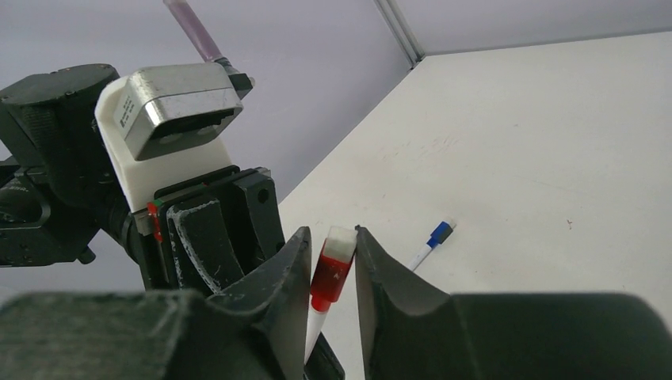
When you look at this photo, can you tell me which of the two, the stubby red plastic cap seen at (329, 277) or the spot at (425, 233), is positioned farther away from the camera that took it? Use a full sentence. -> Of the stubby red plastic cap seen at (329, 277) and the spot at (425, 233), the one with the larger depth is the spot at (425, 233).
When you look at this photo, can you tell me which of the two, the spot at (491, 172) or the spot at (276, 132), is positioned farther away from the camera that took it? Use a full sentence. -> Of the spot at (491, 172) and the spot at (276, 132), the one with the larger depth is the spot at (276, 132).
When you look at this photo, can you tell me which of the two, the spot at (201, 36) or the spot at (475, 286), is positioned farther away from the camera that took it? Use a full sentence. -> Of the spot at (201, 36) and the spot at (475, 286), the one with the larger depth is the spot at (475, 286).
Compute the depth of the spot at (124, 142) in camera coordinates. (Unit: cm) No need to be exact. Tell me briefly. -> The depth at the spot at (124, 142) is 15cm.
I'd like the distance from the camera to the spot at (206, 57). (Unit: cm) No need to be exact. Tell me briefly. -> The camera is separated from the spot at (206, 57) by 17cm.
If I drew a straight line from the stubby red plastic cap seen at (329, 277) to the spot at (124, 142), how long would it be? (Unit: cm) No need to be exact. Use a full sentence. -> Going straight from the stubby red plastic cap seen at (329, 277) to the spot at (124, 142) covers 11cm.
